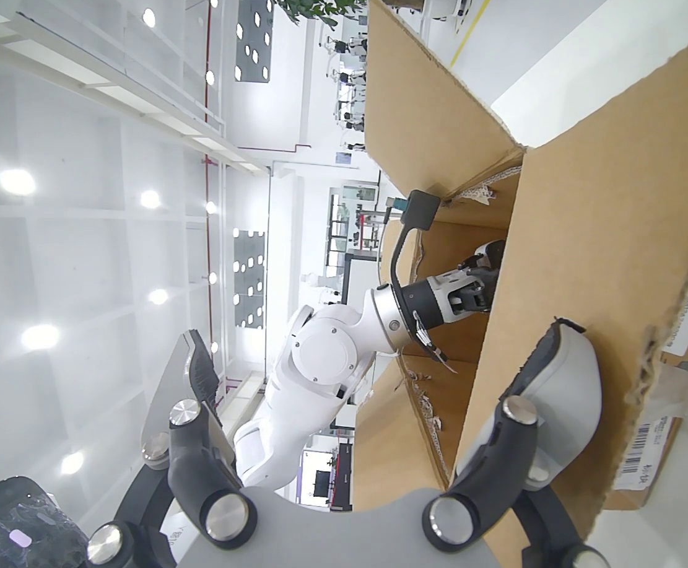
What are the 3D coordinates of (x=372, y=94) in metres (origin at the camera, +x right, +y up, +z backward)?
(0.024, 0.154, -0.253)

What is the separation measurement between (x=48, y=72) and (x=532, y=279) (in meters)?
4.743

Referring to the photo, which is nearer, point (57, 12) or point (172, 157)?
point (57, 12)

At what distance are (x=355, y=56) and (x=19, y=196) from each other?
4.146 m

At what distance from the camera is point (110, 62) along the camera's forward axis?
3.457m

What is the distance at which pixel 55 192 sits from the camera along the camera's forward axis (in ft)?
10.507

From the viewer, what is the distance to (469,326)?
0.475 metres

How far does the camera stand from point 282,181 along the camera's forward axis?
5.732m

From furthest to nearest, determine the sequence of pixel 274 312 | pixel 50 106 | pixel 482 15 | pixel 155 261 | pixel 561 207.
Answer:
pixel 274 312, pixel 155 261, pixel 50 106, pixel 482 15, pixel 561 207

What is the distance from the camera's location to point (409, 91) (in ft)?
0.681

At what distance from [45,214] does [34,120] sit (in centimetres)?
95.8

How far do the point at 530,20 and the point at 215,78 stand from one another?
16.985ft

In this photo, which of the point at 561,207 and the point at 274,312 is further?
the point at 274,312

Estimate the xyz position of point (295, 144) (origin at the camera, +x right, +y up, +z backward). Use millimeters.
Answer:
(-881, 2410, -5474)

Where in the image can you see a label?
(686, 314)

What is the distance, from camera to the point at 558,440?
0.075 metres

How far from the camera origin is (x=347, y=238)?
5737mm

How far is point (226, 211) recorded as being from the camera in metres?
6.028
